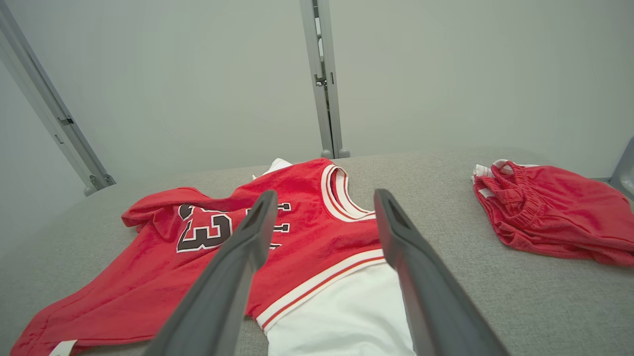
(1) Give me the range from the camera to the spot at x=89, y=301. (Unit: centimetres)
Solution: 28.5 cm
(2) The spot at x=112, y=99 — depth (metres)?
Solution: 0.885 m
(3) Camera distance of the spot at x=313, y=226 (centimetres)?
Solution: 34.0 cm
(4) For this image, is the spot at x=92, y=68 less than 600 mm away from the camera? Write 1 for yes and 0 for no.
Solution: 0
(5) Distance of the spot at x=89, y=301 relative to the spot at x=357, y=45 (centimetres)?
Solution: 80.7 cm
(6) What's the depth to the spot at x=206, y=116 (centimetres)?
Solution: 88.7 cm
